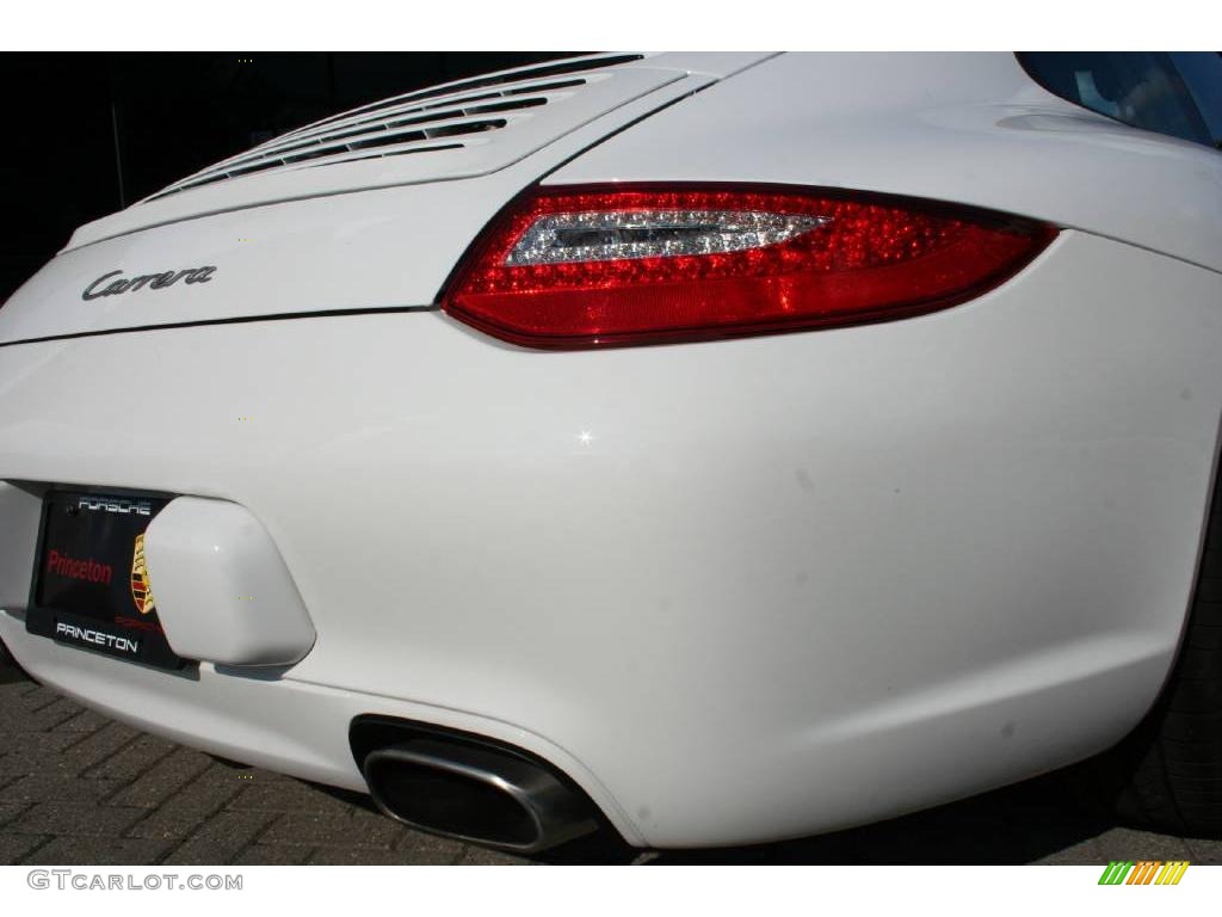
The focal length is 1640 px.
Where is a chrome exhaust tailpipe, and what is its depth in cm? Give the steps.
Location: (476, 794)
Edges: (364, 767), (597, 825)
Span in the image = √((597 - 364)² + (825 - 767)²) = 240 px
Physical span ≈ 18.3 cm
Depth = focal length × physical span / span in the image = 1640 × 18.3 / 240 = 125.0 cm
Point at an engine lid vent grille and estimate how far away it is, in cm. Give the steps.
Location: (417, 119)
Edges: (146, 201), (641, 57)
Span in the image = √((641 - 146)² + (201 - 57)²) = 516 px
Physical span ≈ 48.2 cm
Depth = focal length × physical span / span in the image = 1640 × 48.2 / 516 = 153.2 cm
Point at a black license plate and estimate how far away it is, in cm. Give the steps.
Location: (98, 576)
Edges: (76, 491), (118, 657)
Span in the image = √((118 - 76)² + (657 - 491)²) = 171 px
Physical span ≈ 14.9 cm
Depth = focal length × physical span / span in the image = 1640 × 14.9 / 171 = 142.9 cm
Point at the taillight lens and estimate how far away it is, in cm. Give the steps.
Location: (721, 264)
Edges: (457, 274), (1054, 235)
Span in the image = √((1054 - 457)² + (274 - 235)²) = 598 px
Physical span ≈ 44.8 cm
Depth = focal length × physical span / span in the image = 1640 × 44.8 / 598 = 122.9 cm
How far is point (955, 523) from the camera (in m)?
1.215
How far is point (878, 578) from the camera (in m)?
1.205
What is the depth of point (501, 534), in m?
1.196
